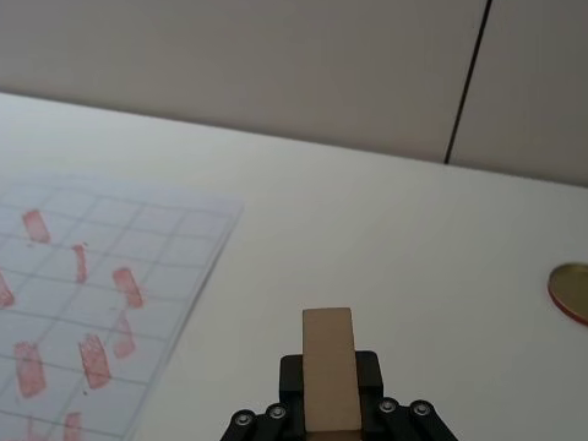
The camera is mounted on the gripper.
How far off is the spot at [352, 66] from whoever took this picture?
A) 1102 millimeters B) 427 millimeters C) 686 millimeters
B) 427 millimeters

I want to know how far the spot at [4, 221] is from the camera.
A) 655 millimeters B) 1138 millimeters C) 377 millimeters
C) 377 millimeters

Now determine: the spot at [241, 113] or the spot at [189, 237], which is farther from the camera?
A) the spot at [241, 113] B) the spot at [189, 237]
A) the spot at [241, 113]

Which of the two, the spot at [523, 119] or the spot at [32, 430], is further from the camera?
A) the spot at [32, 430] B) the spot at [523, 119]
B) the spot at [523, 119]

distance camera the spot at [423, 56]
A) 1245 millimeters B) 857 millimeters C) 405 millimeters D) 589 millimeters
C) 405 millimeters

How far does the spot at [189, 237] sit from the spot at [4, 221]?
A) 81 millimeters B) 144 millimeters
B) 144 millimeters

